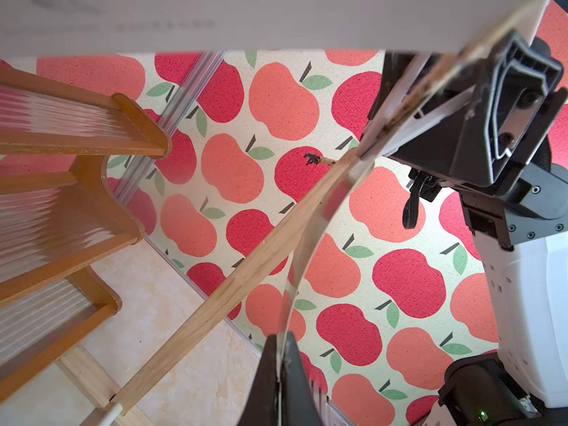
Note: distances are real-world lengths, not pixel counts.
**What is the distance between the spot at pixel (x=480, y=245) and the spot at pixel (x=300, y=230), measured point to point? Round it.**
20 cm.

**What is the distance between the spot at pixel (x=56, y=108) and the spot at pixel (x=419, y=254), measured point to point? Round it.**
69 cm.

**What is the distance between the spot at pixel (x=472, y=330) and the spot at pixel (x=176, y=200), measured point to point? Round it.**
83 cm.

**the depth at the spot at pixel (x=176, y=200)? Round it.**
66 cm.

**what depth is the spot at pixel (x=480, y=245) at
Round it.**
26 cm.

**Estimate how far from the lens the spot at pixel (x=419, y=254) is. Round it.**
59 cm.

